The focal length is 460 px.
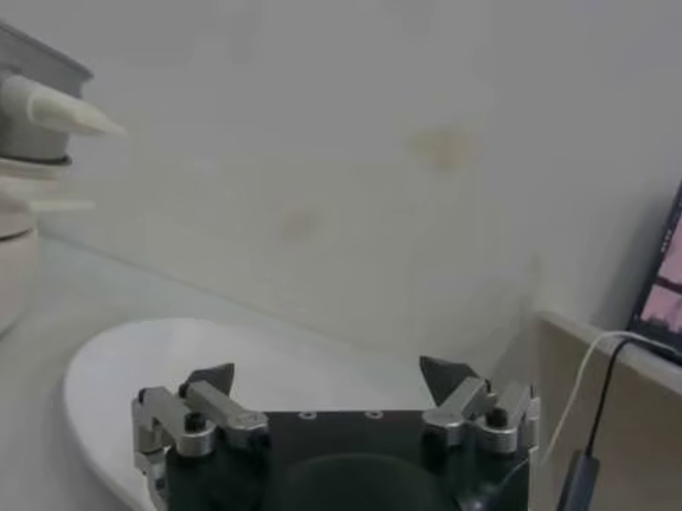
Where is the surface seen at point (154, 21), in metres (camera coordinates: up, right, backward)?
(0.319, -0.255, -0.610)

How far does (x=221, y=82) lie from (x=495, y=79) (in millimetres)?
387

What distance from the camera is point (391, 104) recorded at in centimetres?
65.7

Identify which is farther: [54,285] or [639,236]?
[639,236]

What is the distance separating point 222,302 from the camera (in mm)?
644

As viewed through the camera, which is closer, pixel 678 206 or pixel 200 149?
pixel 200 149

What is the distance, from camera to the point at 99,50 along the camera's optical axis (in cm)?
60.5

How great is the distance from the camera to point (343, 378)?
1.806 ft

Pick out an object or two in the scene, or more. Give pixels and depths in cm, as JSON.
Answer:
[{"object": "plate", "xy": [139, 375], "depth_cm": 35.6}]

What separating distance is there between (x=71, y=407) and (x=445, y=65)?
0.616 metres

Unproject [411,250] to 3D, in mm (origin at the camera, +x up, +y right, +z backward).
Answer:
(7, 105, -698)

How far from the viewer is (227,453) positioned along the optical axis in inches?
5.49

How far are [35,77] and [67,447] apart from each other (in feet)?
0.755

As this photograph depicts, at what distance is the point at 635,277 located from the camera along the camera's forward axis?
0.759 meters

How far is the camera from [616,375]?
550mm

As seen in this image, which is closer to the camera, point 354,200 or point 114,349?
point 114,349

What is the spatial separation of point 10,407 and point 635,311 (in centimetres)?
78.2

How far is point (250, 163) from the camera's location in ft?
2.112
